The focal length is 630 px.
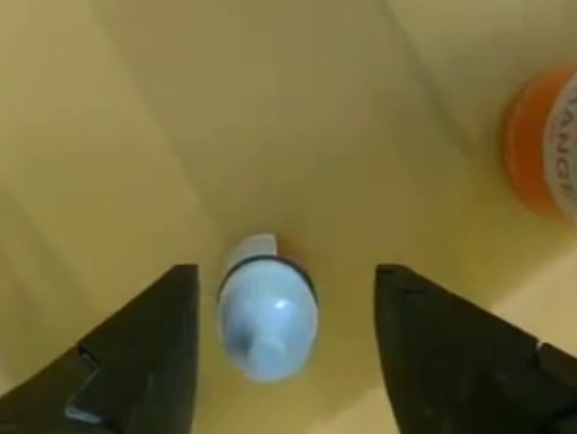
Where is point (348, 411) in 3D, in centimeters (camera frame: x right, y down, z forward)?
(1.3, 4.4, 14.8)

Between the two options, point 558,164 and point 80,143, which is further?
point 80,143

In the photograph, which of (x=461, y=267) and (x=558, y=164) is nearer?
(x=558, y=164)

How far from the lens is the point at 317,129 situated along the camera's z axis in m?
0.138

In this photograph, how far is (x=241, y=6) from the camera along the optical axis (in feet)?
0.439

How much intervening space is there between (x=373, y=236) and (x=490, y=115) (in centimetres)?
3.6

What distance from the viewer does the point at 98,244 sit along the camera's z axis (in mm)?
140

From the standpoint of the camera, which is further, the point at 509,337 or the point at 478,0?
the point at 478,0

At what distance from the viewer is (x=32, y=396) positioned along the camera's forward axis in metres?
0.062

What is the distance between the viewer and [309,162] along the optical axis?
139mm

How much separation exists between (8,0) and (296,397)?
0.109 meters

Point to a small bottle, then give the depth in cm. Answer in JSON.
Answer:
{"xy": [267, 306], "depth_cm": 10.0}

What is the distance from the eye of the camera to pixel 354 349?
0.477ft

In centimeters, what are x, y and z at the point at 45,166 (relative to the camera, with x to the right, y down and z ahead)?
(-5.4, -1.1, 13.7)

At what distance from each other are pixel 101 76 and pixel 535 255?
103mm

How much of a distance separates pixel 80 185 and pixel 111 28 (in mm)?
35

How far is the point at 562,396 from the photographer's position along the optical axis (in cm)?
6.8

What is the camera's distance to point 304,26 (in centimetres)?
13.5
